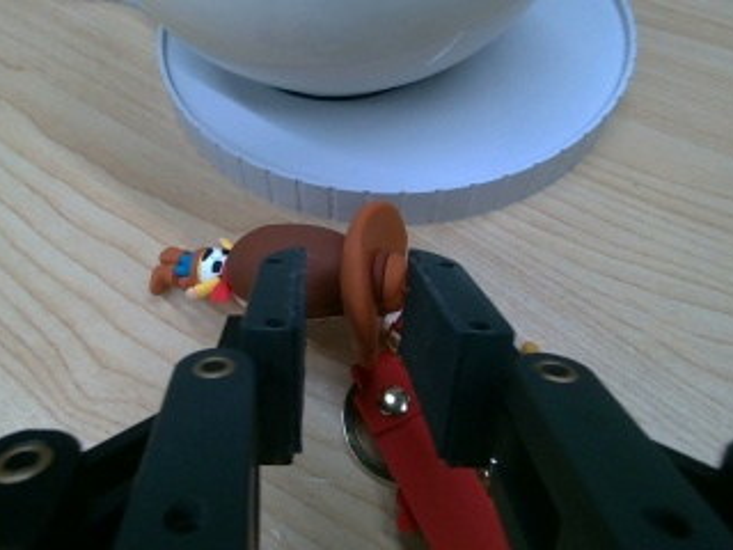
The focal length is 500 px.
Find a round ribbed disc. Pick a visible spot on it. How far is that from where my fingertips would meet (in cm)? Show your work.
Where the fingertips would meet: at (354, 303), depth: about 11.2 cm
Round ribbed disc: at (470, 147), depth: about 14.7 cm
Forward = object depth - fingertip depth = 14.7 - 11.2 = 3.5 cm
Right of the fingertips: about 3.7 cm
Down from the fingertips: about -4.4 cm
Distance = sqrt(forward^2 + right^2 + down^2) = sqrt(3.5^2 + 3.7^2 + (-4.4)^2) = 6.7 cm
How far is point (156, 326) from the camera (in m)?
0.141
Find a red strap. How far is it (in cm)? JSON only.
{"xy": [415, 457], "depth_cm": 11.2}
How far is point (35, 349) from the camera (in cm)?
13.9
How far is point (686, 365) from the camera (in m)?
0.126
